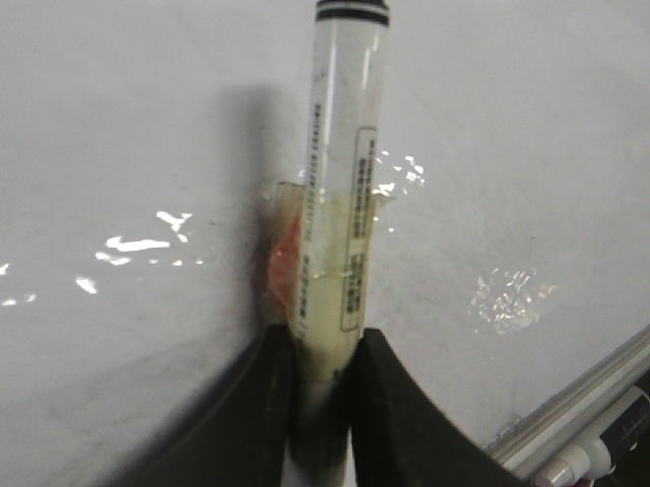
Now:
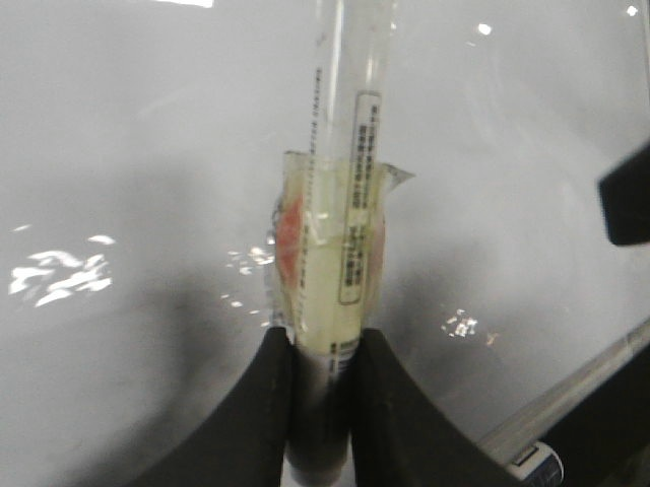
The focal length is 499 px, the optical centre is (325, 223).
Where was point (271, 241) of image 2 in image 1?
hidden
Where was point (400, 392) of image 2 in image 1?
on the gripper
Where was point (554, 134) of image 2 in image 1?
out of view
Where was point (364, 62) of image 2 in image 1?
moved
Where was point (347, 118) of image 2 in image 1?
moved
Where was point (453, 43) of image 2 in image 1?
out of view
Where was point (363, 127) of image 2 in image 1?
moved
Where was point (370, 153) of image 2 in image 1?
moved
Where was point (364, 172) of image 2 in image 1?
moved
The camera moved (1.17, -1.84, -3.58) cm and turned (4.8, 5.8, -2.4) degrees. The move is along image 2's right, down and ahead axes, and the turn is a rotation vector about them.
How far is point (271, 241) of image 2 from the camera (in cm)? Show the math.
Match in image 1: hidden, so can't triangulate
Depth ≈ 17.7 cm
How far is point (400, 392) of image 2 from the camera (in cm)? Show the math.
Match in image 1: it moves with the camera, so can't triangulate
Depth ≈ 8.6 cm
